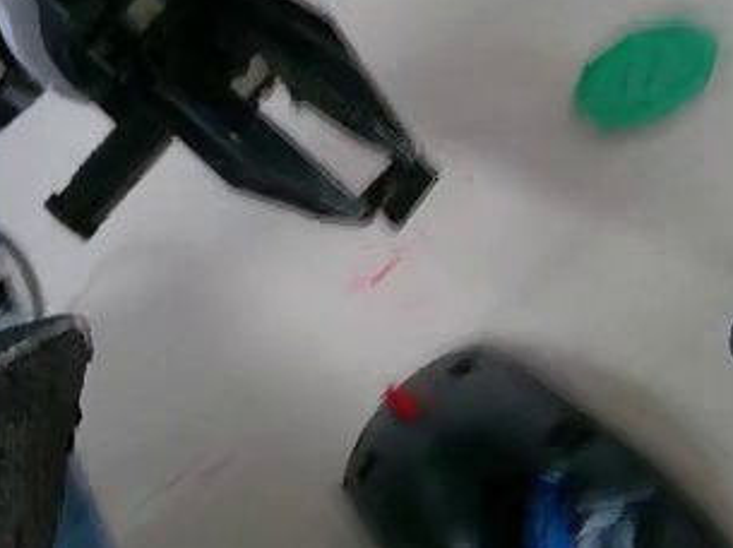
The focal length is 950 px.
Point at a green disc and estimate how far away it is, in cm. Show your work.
Pixel: (659, 66)
Endpoints: (586, 117), (708, 31)
Span in pixels = √((708 − 586)² + (117 − 31)²) = 149 px
True span ≈ 4.4 cm
Depth = focal length × true span ÷ span in pixels = 950 × 4.4 ÷ 149 = 28.1 cm
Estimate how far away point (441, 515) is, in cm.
20.5
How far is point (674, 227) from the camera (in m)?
0.253
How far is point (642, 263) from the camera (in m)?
0.253
